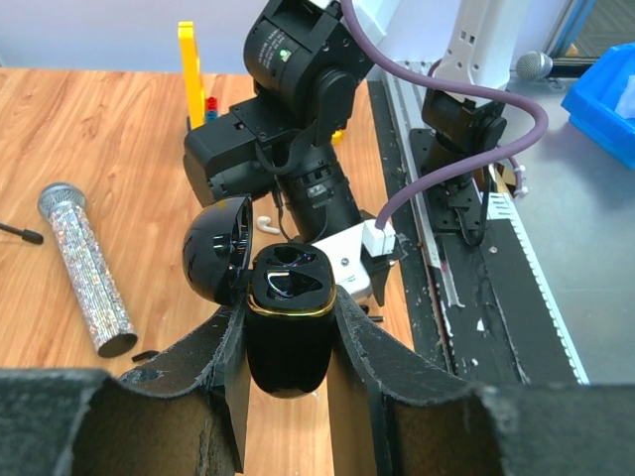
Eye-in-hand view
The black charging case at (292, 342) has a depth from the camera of 106 mm.
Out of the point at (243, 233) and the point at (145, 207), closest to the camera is the point at (243, 233).
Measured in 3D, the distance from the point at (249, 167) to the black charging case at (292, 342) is 235 mm.
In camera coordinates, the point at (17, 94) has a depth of 663 mm.
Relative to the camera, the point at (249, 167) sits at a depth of 322 mm.
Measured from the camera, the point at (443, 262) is 513 mm away.
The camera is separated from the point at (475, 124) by 481 mm.
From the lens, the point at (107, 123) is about 633 mm away.
